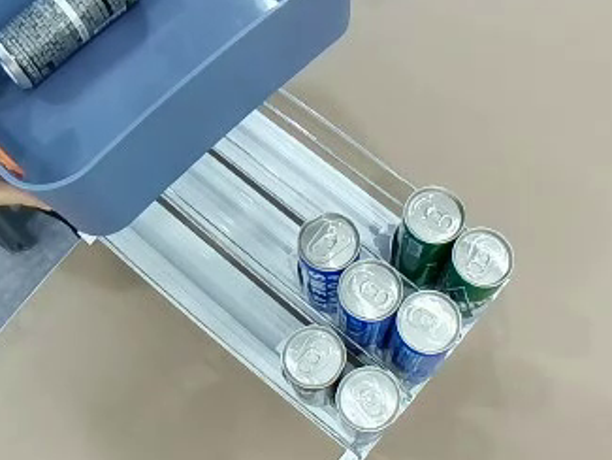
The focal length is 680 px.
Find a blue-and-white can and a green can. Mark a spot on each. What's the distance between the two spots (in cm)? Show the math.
Blue-and-white can: pixel (371, 287), depth ≈ 53.3 cm
Green can: pixel (434, 213), depth ≈ 55.0 cm
Gap across the image ≈ 8.1 cm
Depth gap = 55.0 − 53.3 = 1.7 cm
Distance = √(gap across the image² + depth gap²) = √(8.1² + 1.7²) = 8.3 cm
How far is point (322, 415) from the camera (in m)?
0.637
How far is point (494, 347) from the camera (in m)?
0.667
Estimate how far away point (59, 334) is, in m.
0.670
